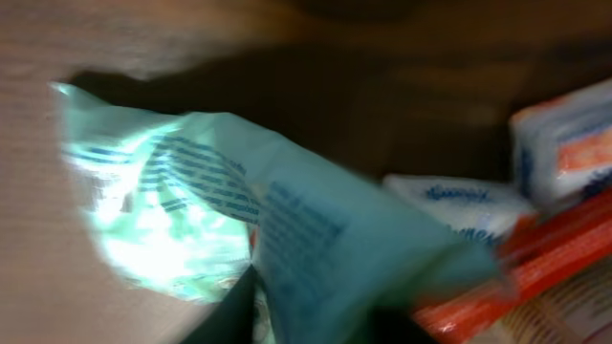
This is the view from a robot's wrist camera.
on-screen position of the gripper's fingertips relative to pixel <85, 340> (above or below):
Above.
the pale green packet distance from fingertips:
4.6 centimeters.
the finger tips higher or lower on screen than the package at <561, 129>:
Lower.
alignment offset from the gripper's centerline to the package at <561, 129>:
Right by 8.1 centimeters, then up by 4.3 centimeters.
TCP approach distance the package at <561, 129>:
2.2 centimeters.
